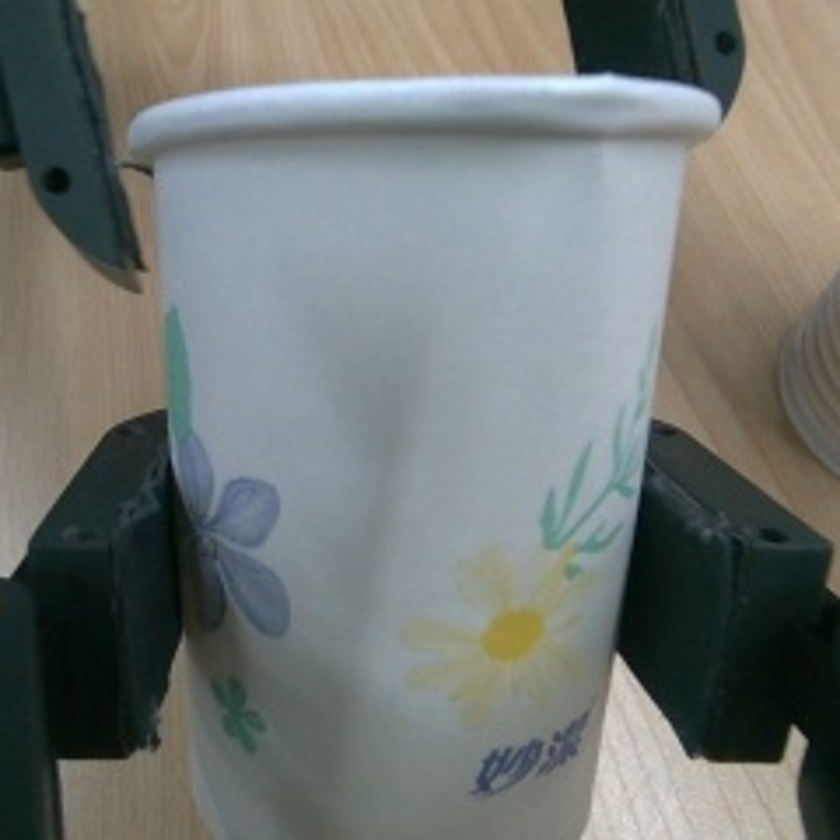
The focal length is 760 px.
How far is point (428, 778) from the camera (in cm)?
7.1
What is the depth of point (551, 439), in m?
0.064
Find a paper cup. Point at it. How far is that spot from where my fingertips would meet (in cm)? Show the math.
Where the fingertips would meet: at (381, 463), depth ≈ 11.2 cm
Paper cup: at (418, 225), depth ≈ 5.7 cm
Ahead = object depth - fingertip depth = 5.7 - 11.2 = -5.5 cm
Right of the fingertips ≈ -0.1 cm
Down from the fingertips ≈ -2.1 cm
Total distance = √(ahead² + right² + down²) = √((-5.5)² + (-0.1)² + (-2.1)²) = 5.9 cm
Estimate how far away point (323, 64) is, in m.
0.297
